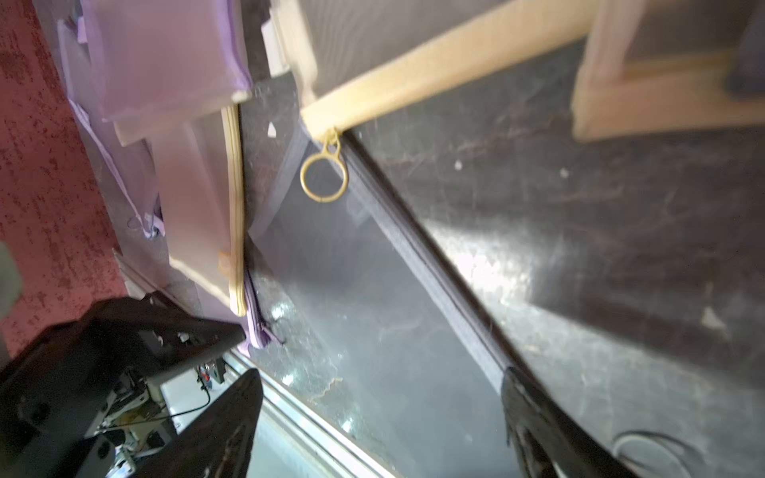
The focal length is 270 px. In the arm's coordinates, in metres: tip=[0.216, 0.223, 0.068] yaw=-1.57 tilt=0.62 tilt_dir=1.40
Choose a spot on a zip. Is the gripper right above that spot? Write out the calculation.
Zip: at (435, 269)
Spot straight below the gripper: (444, 303)
Error right in the image ≈ -0.006 m
Error up in the image ≈ 0.016 m
Image right, in the arm's axes = (cos(yaw), sin(yaw)) = (cos(-1.57), sin(-1.57)) = (0.001, -1.000)
Image up, in the arm's axes = (-sin(yaw), cos(yaw)) = (1.000, 0.001)
Move = error right × image right + error up × image up = -0.006 × (0.001, -1.000) + 0.016 × (1.000, 0.001) = (0.016, 0.006) m
Goal = tip + move = (0.216, 0.223) + (0.016, 0.006) = (0.232, 0.229) m
Length of the move = √(0.016² + 0.006²) = 0.017 m
Lined up (within 0.02 m)? 0.017 < 0.02, so yes
